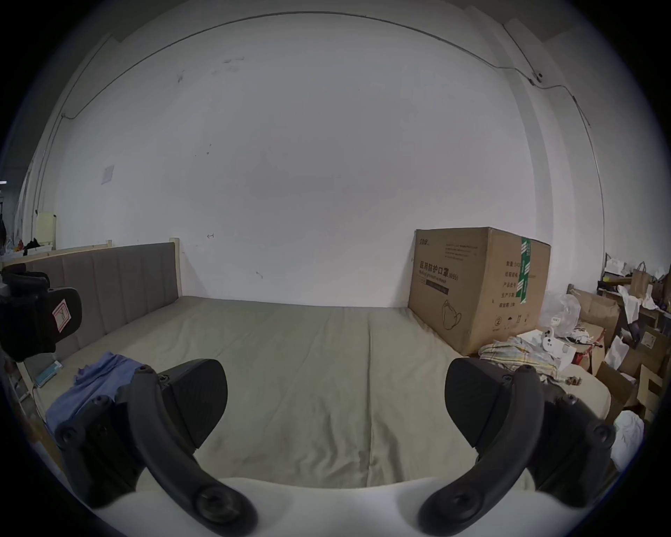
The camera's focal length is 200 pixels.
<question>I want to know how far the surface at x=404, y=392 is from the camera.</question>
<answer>453 mm.</answer>
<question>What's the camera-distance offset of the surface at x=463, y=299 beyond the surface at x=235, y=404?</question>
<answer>317 mm.</answer>
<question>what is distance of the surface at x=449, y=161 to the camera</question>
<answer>1060 mm.</answer>
